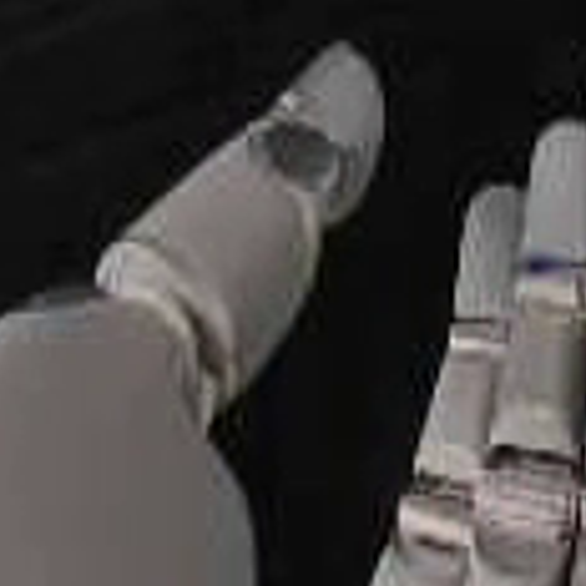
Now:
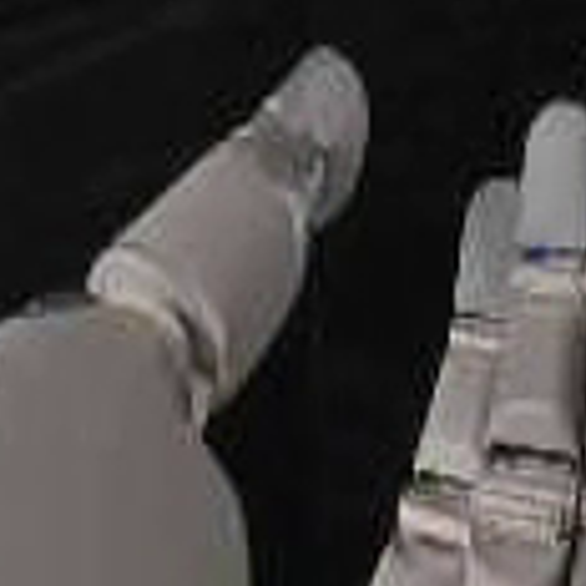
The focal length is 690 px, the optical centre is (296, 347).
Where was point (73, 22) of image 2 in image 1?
out of view
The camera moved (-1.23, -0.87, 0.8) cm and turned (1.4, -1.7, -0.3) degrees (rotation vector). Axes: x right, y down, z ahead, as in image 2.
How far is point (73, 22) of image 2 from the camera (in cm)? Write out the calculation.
In image 1: out of view, so can't triangulate
Depth by eye ≈ 141.8 cm
